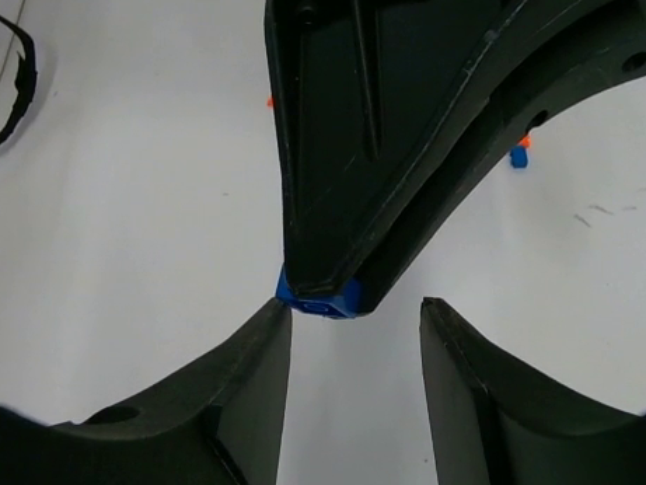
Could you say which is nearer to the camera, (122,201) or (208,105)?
(122,201)

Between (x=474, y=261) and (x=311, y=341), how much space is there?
12.2 centimetres

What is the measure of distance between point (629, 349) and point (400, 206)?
27.9 cm

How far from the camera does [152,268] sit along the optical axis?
0.399 m

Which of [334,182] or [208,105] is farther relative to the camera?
[208,105]

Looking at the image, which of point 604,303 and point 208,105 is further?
point 208,105

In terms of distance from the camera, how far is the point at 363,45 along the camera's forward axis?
0.438 ft

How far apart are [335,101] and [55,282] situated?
333 millimetres

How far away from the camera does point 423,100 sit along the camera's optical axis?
129 millimetres

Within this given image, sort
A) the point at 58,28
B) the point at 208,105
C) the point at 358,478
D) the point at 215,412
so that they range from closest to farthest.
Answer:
the point at 215,412
the point at 358,478
the point at 208,105
the point at 58,28

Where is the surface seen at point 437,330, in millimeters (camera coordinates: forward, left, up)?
(117, -25, -19)

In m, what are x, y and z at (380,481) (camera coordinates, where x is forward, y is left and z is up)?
(0.316, -0.033, -0.137)

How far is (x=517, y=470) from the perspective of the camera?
0.059m

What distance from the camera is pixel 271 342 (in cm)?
11.7

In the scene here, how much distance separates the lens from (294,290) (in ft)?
0.424

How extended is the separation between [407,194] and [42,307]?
13.64 inches

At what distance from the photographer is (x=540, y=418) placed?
0.227 feet

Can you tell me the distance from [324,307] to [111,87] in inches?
16.68

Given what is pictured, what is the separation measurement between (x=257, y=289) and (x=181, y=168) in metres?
0.124

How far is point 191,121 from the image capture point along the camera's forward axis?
45.9 cm

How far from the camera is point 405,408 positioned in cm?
33.3

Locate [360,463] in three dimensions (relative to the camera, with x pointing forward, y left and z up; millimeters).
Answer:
(322, -22, -129)

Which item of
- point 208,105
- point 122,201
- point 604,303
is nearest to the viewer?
point 604,303
